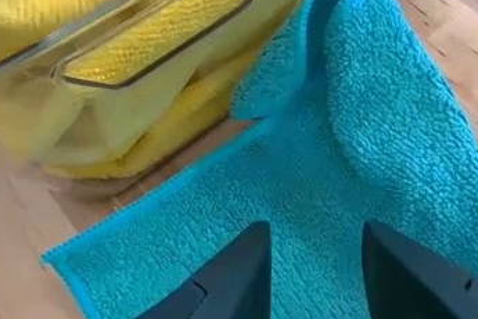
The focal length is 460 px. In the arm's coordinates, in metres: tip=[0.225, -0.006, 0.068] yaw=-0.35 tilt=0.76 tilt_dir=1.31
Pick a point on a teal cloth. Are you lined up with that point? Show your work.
Teal cloth: at (410, 192)
Spot straight below the gripper: (322, 291)
Gap right in the image ≈ 0.034 m
Gap up in the image ≈ 0.034 m
Image right, in the arm's axes = (cos(yaw), sin(yaw)) = (cos(-0.35), sin(-0.35)) = (0.939, -0.343)
Image up, in the arm's axes = (-sin(yaw), cos(yaw)) = (0.343, 0.939)
Move = gap right × image right + gap up × image up = 0.034 × (0.939, -0.343) + 0.034 × (0.343, 0.939) = (0.044, 0.020) m
Goal = tip + move = (0.225, -0.006) + (0.044, 0.020) = (0.269, 0.014) m
Length of the move = √(0.044² + 0.020²) = 0.048 m
Lined up (within 0.02 m)? 0.048 ≥ 0.02, so no
